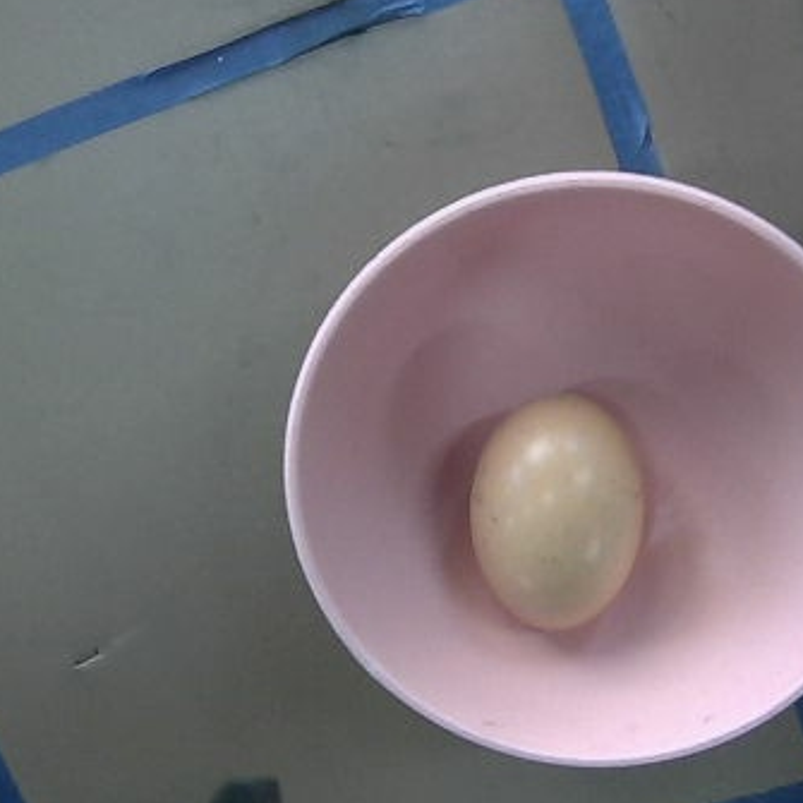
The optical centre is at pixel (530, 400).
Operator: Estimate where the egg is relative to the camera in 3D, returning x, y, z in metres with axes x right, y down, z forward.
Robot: 0.007, 0.026, 0.262
